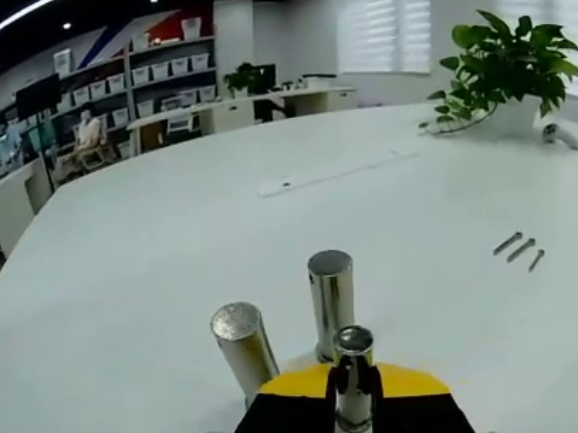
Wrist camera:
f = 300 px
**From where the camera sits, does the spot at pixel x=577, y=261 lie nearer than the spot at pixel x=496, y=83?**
yes

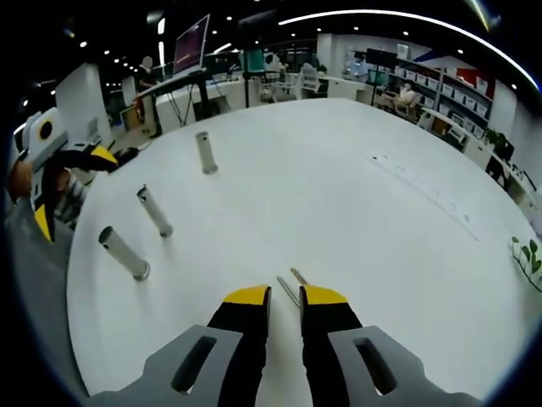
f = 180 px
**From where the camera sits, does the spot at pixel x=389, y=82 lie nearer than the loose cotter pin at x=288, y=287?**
no

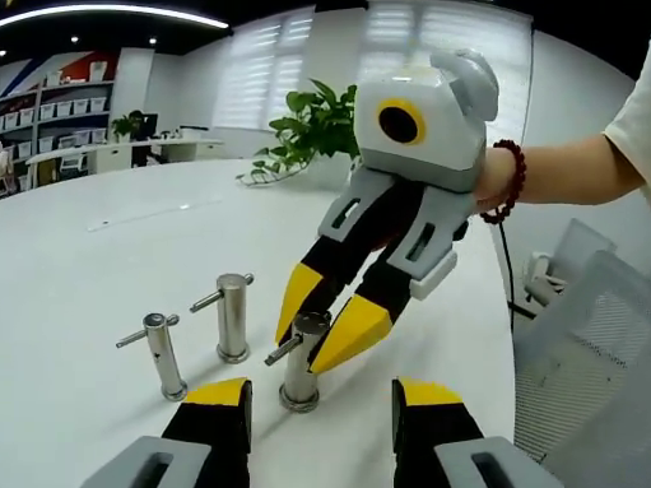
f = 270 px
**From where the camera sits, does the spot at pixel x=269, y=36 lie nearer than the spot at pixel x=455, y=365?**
no

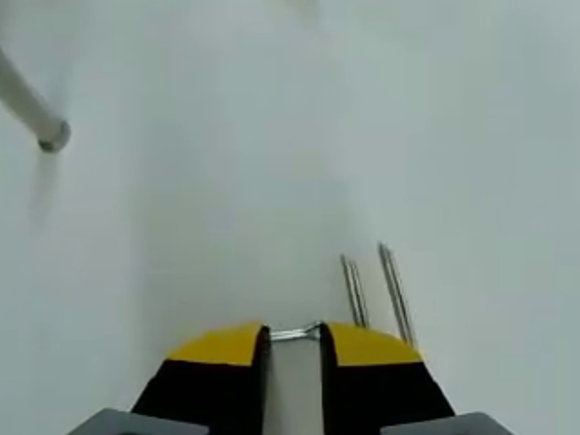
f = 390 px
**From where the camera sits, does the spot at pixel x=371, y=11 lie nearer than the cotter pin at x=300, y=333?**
no

